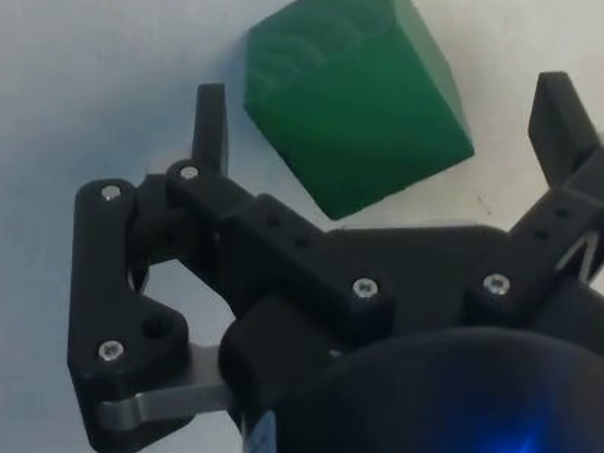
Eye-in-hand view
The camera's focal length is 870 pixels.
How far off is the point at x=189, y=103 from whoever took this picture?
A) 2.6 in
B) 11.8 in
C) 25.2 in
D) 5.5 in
B) 11.8 in
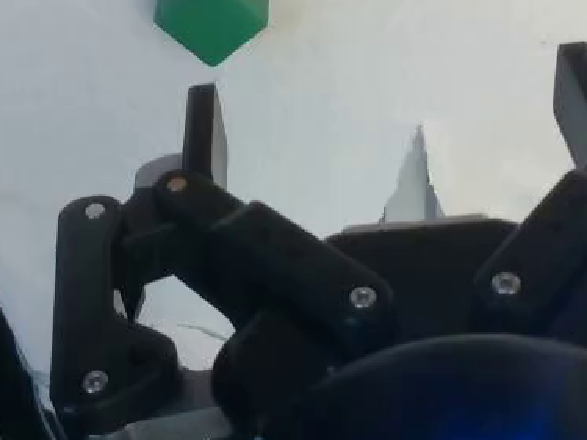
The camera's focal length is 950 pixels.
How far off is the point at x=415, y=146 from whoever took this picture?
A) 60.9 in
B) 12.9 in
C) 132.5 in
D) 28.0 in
D) 28.0 in
